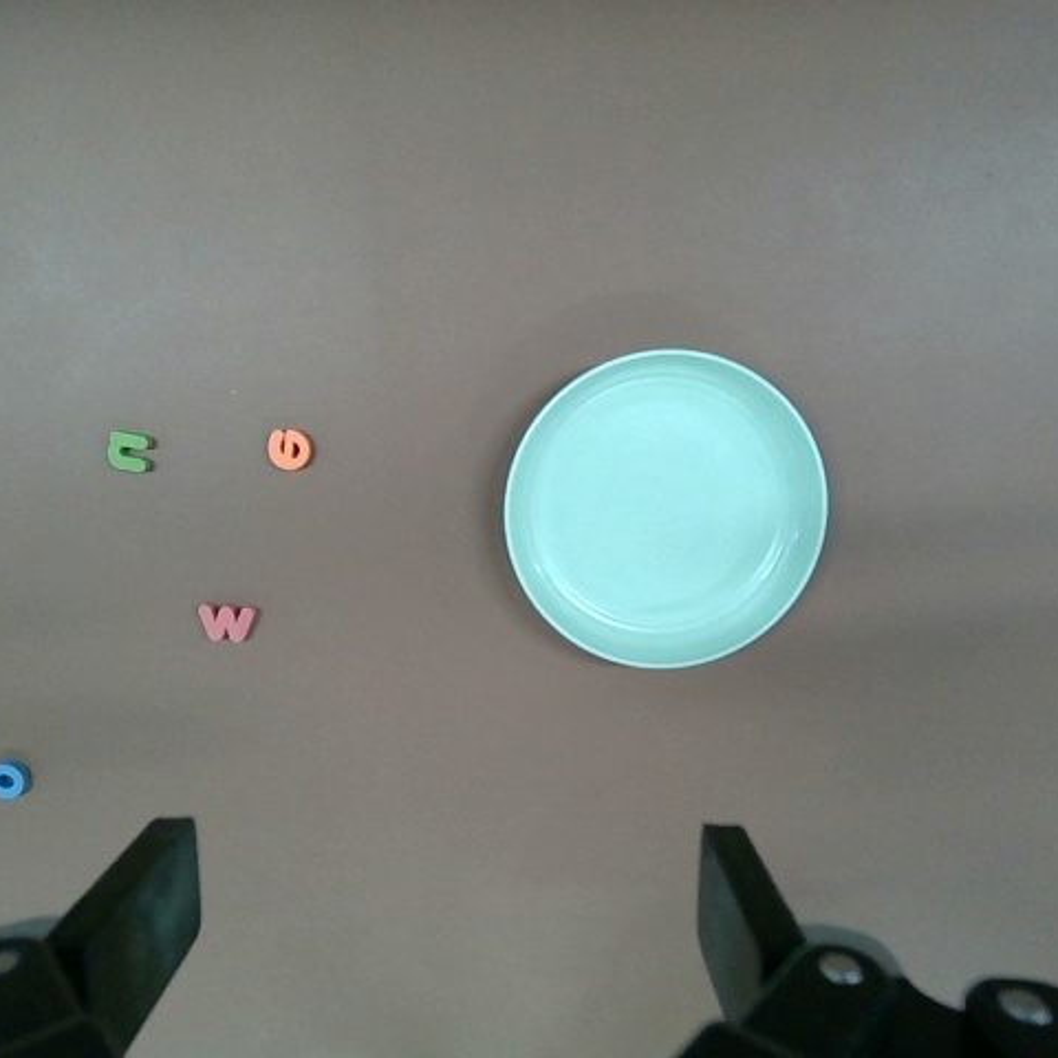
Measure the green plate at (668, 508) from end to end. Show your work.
Actual size ≈ 19.8 cm
Opposite edges: (503, 509), (827, 509)
Apparent size = 827 - 503 = 324 px
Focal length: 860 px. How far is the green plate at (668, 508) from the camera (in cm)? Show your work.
Depth = focal length * actual size / apparent size = 860 * 19.8 / 324 = 52.6 cm
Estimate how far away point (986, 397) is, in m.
0.533
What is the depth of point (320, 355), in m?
0.529
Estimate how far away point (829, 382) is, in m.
0.531
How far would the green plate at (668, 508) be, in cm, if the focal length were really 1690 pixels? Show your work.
Depth = focal length * actual size / apparent size = 1690 * 19.8 / 324 = 103.3 cm
